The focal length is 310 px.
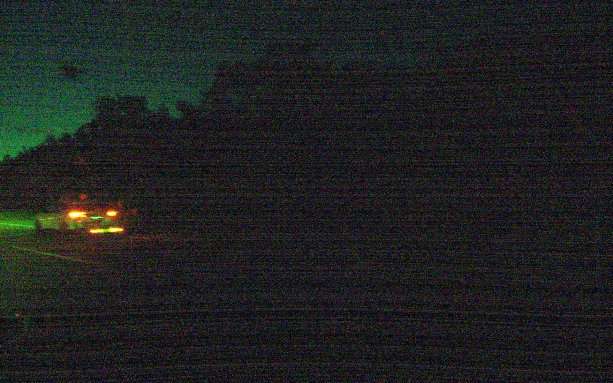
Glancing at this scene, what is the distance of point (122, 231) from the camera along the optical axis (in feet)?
38.4

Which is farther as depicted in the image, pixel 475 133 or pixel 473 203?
pixel 475 133

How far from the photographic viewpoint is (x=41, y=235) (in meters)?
13.8

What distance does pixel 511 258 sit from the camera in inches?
346

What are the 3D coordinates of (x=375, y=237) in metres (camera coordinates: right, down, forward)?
(2.57, 1.45, 11.70)

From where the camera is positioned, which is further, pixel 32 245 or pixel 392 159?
pixel 392 159

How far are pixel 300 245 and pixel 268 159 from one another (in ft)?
55.3

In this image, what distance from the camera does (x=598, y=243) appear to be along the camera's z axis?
8926 millimetres

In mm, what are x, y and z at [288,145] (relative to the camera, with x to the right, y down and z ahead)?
(-2184, -5933, 37011)

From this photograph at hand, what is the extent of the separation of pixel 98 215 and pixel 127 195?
64.9ft

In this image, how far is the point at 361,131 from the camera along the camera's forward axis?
3132 centimetres

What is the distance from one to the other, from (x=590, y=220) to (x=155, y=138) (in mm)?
67100

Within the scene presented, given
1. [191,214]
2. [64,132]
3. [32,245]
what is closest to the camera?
[32,245]

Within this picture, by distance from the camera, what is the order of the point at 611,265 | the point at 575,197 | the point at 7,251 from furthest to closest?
the point at 575,197 → the point at 7,251 → the point at 611,265

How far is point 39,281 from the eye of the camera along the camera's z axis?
593 centimetres

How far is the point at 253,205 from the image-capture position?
64.8ft

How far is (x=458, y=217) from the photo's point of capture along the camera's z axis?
12.5 metres

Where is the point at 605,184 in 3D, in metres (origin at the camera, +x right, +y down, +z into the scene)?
(11.20, -0.45, 11.76)

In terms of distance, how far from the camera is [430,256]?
29.0 feet

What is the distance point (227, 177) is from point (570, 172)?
23867 millimetres

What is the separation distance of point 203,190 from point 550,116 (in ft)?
88.6

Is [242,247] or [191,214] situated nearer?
[242,247]

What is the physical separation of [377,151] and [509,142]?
7.06m
